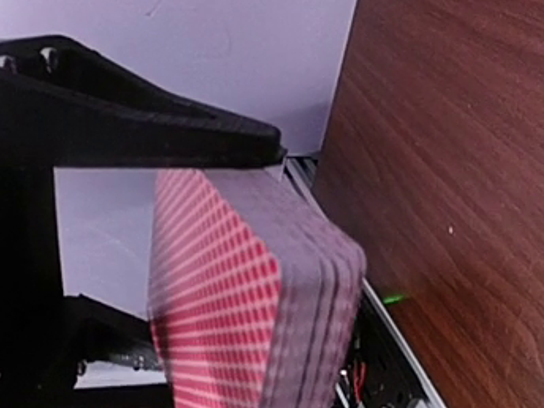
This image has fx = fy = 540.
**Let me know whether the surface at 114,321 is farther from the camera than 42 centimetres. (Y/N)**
N

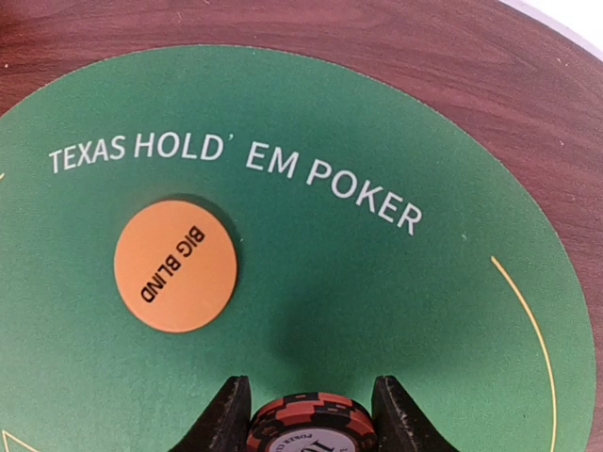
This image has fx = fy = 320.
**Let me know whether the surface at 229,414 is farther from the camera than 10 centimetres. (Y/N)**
N

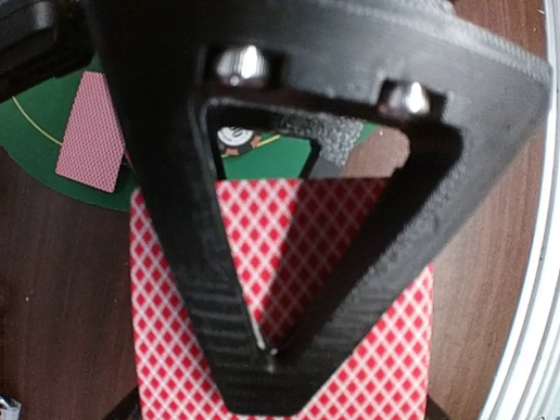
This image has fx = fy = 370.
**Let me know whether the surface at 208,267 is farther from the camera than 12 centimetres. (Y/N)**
N

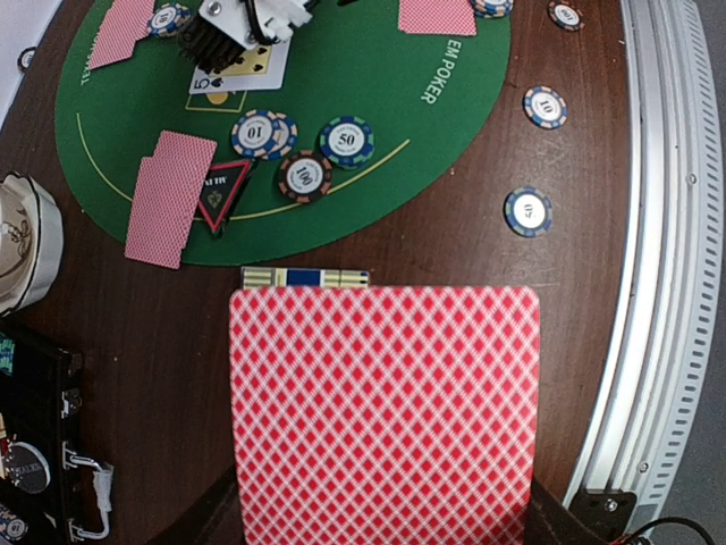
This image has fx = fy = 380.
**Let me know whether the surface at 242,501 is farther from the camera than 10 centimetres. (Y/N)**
N

